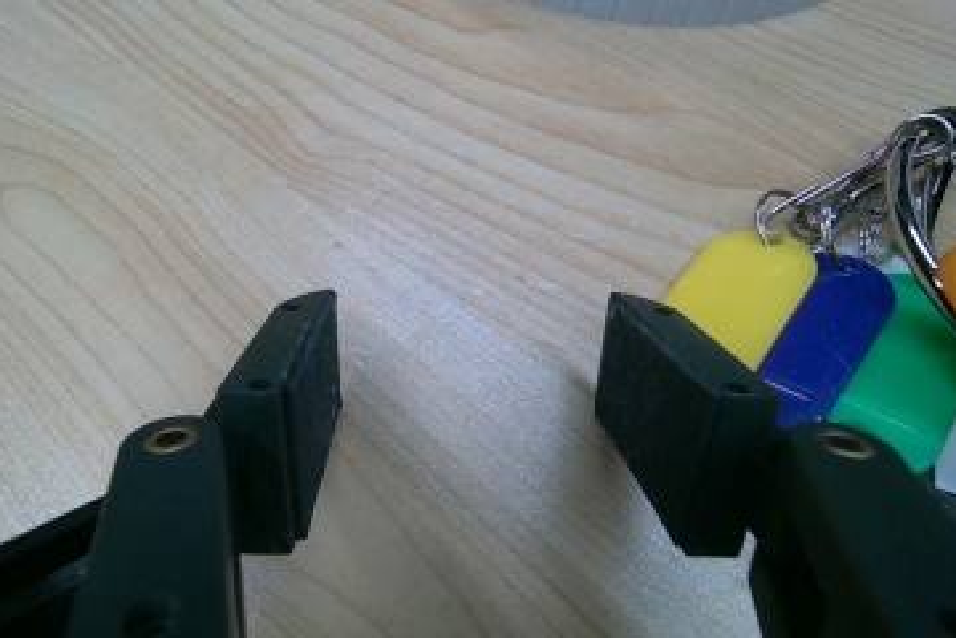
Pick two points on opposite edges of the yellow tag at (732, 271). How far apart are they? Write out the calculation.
True size ≈ 2.2 cm
Opposite edges: (701, 248), (790, 315)
Size in the image = sqrt((790 - 701)^2 + (315 - 248)^2) = 111 px
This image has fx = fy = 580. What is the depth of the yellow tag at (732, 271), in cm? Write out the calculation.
Distance = focal length * true size / size in the image = 580 * 2.2 / 111 = 11.5 cm
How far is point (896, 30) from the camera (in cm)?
16.6
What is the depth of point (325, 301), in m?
0.093
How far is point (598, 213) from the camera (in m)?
0.131
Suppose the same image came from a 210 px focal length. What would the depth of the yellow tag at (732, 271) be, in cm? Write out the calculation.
Distance = focal length * true size / size in the image = 210 * 2.2 / 111 = 4.2 cm
